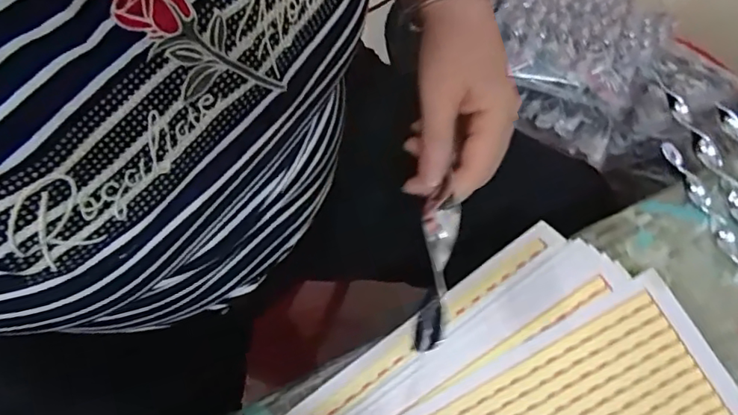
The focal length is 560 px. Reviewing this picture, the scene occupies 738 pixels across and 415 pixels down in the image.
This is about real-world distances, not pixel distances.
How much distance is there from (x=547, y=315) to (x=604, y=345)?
0.038 metres

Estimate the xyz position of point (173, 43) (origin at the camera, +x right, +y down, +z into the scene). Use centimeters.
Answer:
(-7.9, -6.7, 22.6)

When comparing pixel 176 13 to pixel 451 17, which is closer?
pixel 176 13

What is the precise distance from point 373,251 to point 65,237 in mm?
362

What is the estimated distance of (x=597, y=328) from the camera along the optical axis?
35.0 cm

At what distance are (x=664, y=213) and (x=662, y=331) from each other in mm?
84

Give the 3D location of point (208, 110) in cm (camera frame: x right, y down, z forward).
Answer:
(-7.0, -4.2, 24.2)

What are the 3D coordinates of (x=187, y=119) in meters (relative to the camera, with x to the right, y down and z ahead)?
(-0.078, -0.038, 0.238)

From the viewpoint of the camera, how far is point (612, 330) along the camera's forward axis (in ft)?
1.144

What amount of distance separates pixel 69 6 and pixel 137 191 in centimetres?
7.5

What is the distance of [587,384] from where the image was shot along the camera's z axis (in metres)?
0.342

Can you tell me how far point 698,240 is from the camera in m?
0.376

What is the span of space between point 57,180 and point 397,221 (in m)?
0.386

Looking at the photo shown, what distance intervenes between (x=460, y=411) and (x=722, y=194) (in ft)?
0.766

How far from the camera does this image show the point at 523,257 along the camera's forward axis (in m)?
0.376

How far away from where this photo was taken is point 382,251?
1.837ft

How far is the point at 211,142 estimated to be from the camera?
248 millimetres

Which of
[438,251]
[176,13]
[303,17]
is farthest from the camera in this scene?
[438,251]

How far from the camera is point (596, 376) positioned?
0.343 m

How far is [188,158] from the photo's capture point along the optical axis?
9.56 inches

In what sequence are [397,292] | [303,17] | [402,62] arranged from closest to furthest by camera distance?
1. [303,17]
2. [402,62]
3. [397,292]

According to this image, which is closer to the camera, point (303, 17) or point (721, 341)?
point (303, 17)

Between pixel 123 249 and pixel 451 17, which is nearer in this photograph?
pixel 123 249
